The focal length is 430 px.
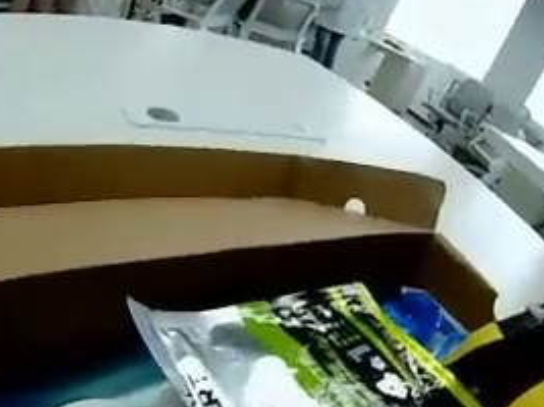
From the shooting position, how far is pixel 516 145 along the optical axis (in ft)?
7.25

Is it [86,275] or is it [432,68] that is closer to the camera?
[86,275]

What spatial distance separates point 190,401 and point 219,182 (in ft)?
0.79

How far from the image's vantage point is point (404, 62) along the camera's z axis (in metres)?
4.74

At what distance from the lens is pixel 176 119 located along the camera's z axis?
500mm

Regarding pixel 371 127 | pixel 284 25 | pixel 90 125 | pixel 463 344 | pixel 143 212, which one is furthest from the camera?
pixel 284 25

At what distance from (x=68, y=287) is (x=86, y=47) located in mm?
643

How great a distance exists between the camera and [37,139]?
1.193ft

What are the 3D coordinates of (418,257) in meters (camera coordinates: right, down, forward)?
(0.099, 0.033, 0.278)

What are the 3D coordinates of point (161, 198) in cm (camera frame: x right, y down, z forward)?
(-7.8, -0.5, 30.4)

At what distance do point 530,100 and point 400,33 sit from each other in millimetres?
1988

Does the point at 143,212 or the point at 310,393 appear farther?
the point at 143,212

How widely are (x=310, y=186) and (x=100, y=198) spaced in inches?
6.93

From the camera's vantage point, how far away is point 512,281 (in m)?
0.51

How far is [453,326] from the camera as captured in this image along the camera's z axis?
248mm

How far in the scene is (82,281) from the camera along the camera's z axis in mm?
137

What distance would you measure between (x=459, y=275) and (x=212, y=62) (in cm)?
67.2

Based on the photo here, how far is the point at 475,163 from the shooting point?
4.15 meters

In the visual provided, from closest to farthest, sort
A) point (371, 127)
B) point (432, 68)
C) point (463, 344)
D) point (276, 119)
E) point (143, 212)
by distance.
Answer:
point (463, 344)
point (143, 212)
point (276, 119)
point (371, 127)
point (432, 68)

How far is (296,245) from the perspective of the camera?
0.20 meters

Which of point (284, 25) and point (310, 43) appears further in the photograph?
point (310, 43)

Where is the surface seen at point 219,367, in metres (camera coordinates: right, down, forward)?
(-0.017, 0.054, 0.134)

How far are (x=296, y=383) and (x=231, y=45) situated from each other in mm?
974
